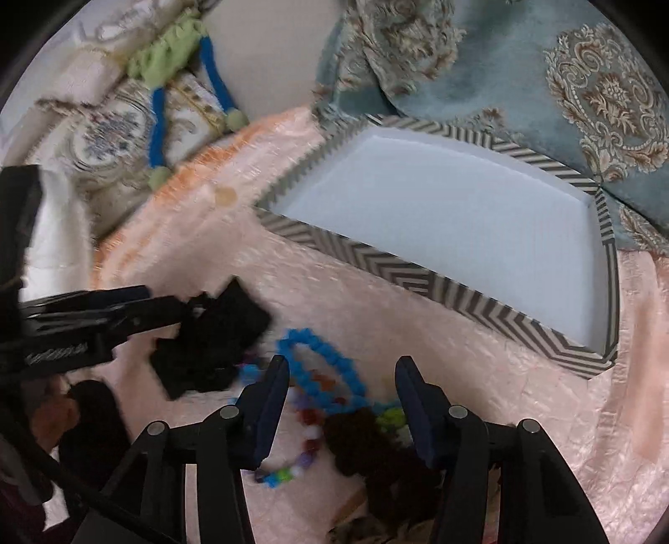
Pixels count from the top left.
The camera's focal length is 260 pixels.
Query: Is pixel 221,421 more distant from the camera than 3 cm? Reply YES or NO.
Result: YES
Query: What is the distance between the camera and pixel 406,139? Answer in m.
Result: Roughly 0.297 m from the viewpoint.
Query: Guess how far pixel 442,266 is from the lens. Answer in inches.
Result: It's about 7.4 in away.
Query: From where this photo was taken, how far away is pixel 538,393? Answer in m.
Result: Roughly 0.123 m.
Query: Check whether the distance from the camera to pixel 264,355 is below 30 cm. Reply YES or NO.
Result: YES
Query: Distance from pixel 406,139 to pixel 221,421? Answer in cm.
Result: approx 36.6 cm
